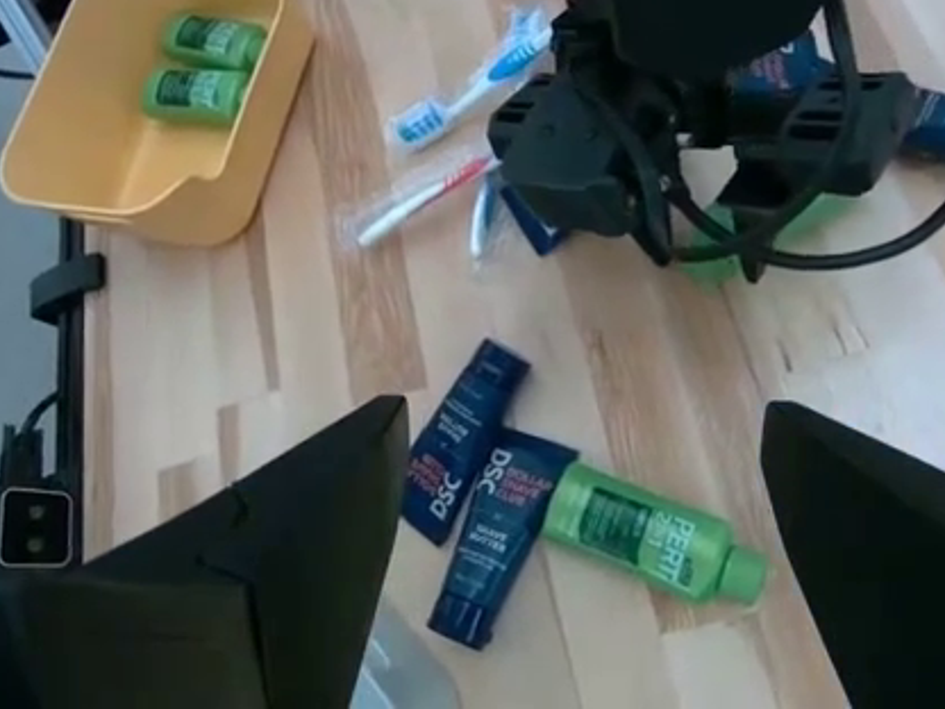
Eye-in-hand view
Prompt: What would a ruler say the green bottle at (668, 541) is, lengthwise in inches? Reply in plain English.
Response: Lengthwise, the green bottle at (668, 541) comes in at around 4 inches.

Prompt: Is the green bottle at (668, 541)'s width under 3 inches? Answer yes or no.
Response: yes

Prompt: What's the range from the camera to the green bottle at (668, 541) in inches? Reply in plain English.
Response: The camera is separated from the green bottle at (668, 541) by 13 inches.

